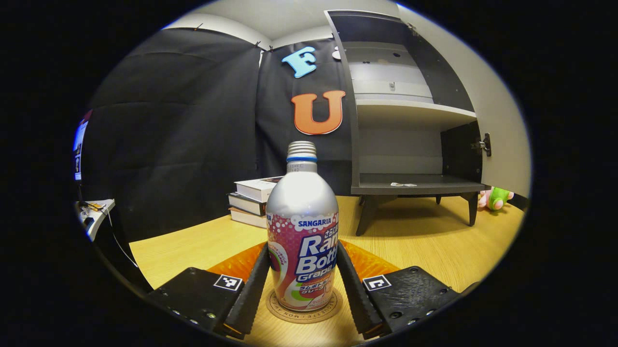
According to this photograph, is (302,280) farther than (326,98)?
No

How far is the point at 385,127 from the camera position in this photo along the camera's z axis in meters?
0.456

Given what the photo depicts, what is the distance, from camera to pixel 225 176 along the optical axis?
2.410ft

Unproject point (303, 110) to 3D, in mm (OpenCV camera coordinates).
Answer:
(-19, -387, 764)

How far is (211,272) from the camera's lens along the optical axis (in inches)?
2.60

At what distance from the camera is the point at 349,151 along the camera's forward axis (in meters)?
0.683

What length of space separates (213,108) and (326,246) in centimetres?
88.8

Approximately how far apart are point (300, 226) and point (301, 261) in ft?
0.105

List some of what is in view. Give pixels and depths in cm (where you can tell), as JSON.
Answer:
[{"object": "round brown coaster", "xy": [304, 317]}, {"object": "light wooden table", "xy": [424, 251], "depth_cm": 20.8}]

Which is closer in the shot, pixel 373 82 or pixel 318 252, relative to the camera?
pixel 318 252

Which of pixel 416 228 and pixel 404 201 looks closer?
pixel 416 228

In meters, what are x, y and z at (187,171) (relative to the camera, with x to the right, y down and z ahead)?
(-0.593, -0.013, 0.597)

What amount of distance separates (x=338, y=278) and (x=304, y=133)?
721 millimetres

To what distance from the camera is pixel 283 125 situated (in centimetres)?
80.6

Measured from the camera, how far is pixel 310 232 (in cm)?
9.5

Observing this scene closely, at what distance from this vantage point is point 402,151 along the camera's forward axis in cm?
45.7

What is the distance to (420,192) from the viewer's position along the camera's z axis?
24.9 centimetres

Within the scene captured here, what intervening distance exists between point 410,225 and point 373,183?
0.198m
